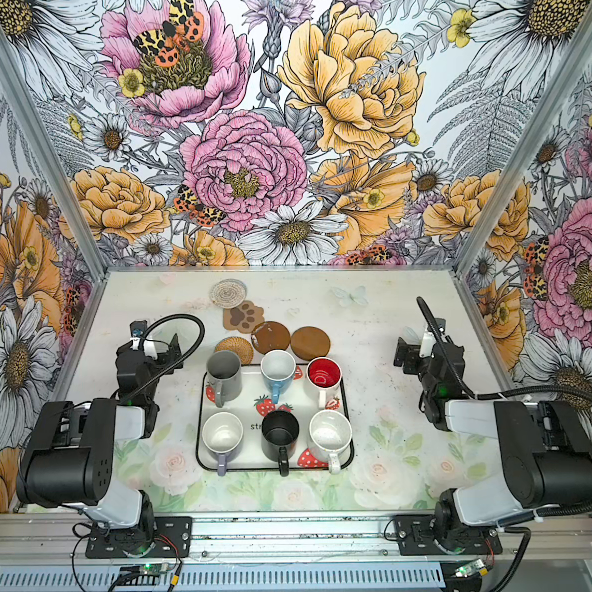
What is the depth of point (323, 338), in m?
1.06
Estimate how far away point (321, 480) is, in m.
0.82
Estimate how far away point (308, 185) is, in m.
1.06
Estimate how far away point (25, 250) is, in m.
0.90
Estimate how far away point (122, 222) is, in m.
1.16
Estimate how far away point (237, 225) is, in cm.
116.0
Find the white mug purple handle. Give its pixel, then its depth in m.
(223, 433), 0.875 m
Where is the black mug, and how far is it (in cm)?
(281, 429), 87.9 cm
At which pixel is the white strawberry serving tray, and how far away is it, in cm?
(299, 397), 95.1 cm
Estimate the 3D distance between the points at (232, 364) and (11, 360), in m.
0.49
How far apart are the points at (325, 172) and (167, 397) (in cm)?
72.6
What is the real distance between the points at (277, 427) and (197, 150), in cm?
72.1
